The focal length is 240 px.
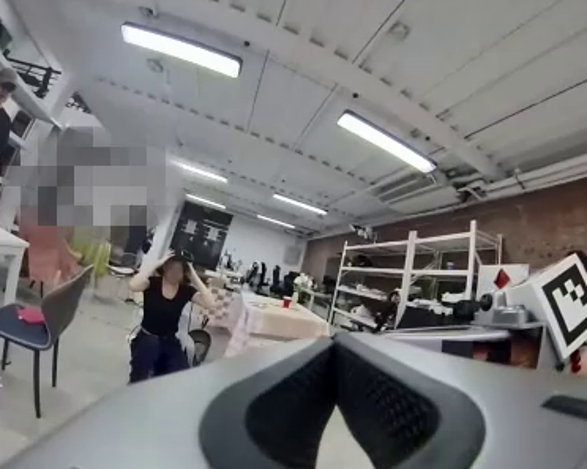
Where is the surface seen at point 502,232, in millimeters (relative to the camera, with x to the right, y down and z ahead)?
(2464, 21, 2190)

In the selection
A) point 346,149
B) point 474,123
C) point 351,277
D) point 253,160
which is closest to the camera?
point 474,123

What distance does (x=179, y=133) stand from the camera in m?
3.722

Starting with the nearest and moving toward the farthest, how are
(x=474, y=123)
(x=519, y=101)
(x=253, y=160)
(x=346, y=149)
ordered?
(x=519, y=101)
(x=474, y=123)
(x=346, y=149)
(x=253, y=160)

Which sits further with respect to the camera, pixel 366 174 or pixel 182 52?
pixel 366 174

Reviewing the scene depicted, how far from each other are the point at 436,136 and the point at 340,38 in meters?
1.323

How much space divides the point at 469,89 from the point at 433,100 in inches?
13.96

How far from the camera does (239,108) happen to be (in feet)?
9.060

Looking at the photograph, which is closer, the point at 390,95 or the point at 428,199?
the point at 390,95

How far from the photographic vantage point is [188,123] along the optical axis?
132.67 inches

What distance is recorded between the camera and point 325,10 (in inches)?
50.41

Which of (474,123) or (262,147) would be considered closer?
(474,123)

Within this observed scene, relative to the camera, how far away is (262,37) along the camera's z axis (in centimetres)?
153.4

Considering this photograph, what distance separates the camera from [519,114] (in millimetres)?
1428

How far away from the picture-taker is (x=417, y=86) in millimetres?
1678

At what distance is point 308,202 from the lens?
4.804 metres

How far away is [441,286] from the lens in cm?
291.3

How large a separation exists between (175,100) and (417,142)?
322.0cm

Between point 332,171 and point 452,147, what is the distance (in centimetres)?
193.5

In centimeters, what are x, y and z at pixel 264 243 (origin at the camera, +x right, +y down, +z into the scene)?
(-60.0, 19.6, 489.6)

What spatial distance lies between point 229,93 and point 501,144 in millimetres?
3164

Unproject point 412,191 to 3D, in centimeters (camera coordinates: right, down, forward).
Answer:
(168.5, -60.0, 306.9)

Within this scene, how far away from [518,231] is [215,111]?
4.084 m
